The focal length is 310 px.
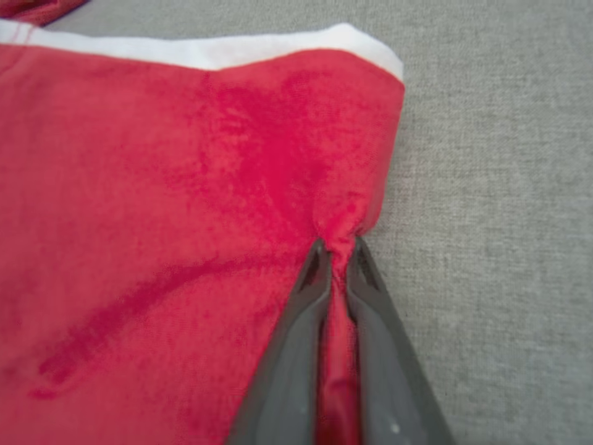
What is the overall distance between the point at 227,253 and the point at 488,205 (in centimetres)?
8.5

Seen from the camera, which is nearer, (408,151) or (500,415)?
(500,415)

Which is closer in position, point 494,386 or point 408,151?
point 494,386

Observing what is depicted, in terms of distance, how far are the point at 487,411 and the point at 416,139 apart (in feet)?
0.281

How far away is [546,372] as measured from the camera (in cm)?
7.2

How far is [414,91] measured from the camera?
11.4cm

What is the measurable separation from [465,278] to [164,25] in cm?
21.5

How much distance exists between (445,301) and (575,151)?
6.6 centimetres

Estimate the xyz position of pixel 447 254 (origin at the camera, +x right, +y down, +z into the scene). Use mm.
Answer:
(46, 10, 89)

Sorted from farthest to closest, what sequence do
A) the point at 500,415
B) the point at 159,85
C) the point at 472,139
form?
1. the point at 159,85
2. the point at 472,139
3. the point at 500,415

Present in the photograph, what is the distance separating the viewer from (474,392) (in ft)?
0.250

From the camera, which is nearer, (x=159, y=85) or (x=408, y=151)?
(x=408, y=151)

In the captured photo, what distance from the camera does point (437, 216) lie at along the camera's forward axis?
0.309 ft

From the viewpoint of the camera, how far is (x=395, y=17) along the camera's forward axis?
13.4 centimetres

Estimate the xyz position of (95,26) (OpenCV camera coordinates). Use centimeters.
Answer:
(-14.0, -13.6, 21.7)

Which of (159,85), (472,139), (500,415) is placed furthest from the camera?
(159,85)

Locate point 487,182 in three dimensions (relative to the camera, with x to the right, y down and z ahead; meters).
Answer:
(0.062, -0.013, 0.093)

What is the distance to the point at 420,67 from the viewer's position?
0.118 meters

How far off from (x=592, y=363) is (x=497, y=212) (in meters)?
0.046

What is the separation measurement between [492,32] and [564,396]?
13.1 centimetres

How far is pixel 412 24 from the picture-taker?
129 mm

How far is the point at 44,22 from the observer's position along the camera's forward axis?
251 mm

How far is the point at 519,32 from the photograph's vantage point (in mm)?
112
